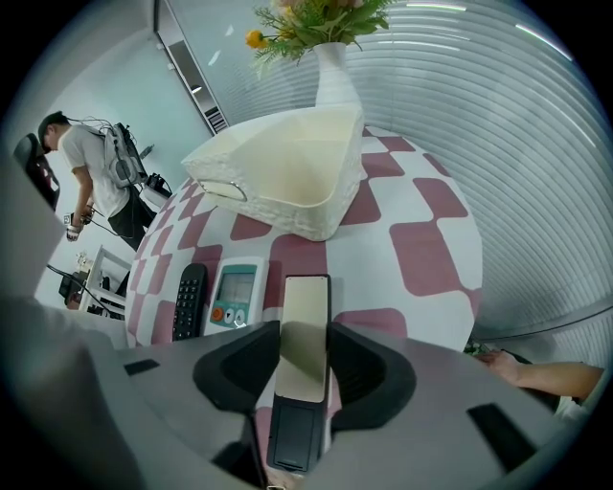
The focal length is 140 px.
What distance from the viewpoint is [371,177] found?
0.648 ft

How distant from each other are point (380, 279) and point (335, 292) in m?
0.044

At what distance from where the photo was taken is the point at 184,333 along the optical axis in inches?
4.74

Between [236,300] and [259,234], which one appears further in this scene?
[259,234]

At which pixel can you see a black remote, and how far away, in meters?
(191, 300), 0.138 meters

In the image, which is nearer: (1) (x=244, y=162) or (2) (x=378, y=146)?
(1) (x=244, y=162)

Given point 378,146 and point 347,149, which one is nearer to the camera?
point 347,149

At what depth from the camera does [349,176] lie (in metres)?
0.135

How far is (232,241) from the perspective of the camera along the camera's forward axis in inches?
7.61

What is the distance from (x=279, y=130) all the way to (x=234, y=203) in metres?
0.116

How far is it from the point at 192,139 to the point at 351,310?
2364mm

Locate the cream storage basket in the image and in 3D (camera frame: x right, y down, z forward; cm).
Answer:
(322, 218), at (1.5, -2.8, 12.7)

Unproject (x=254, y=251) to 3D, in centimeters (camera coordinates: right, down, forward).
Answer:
(-6.4, 0.2, 17.5)

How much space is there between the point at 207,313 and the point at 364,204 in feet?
0.775

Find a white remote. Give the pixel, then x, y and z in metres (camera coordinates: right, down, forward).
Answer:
(236, 295), at (-0.067, 0.044, 0.129)

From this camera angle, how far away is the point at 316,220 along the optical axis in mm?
128

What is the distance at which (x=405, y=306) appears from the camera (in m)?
0.107

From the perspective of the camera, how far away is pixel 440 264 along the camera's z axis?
0.115 m

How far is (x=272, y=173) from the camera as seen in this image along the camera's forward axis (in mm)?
135

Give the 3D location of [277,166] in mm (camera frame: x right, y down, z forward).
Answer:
(-29, -86, 134)

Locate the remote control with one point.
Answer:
[306, 312]
